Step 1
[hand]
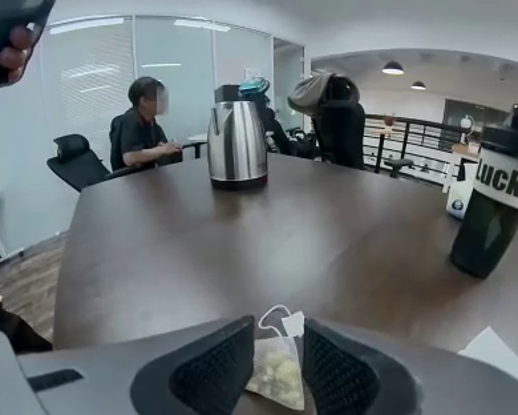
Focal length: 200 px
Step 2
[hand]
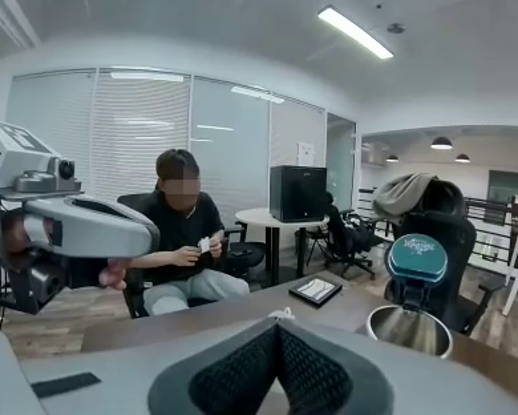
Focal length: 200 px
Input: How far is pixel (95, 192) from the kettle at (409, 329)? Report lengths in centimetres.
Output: 265.5
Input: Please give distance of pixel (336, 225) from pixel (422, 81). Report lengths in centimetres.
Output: 306.5
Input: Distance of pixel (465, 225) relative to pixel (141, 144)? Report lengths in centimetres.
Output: 273.7
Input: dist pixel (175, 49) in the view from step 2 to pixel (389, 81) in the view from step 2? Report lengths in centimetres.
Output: 355.3
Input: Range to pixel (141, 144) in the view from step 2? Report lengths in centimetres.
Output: 208.4
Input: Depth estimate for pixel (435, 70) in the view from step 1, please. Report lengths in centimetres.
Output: 343.1
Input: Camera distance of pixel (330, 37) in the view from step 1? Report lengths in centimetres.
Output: 310.1
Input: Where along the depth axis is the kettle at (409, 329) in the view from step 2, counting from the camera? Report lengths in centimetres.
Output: 16.6
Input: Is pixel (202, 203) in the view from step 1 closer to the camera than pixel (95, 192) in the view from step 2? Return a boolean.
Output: True
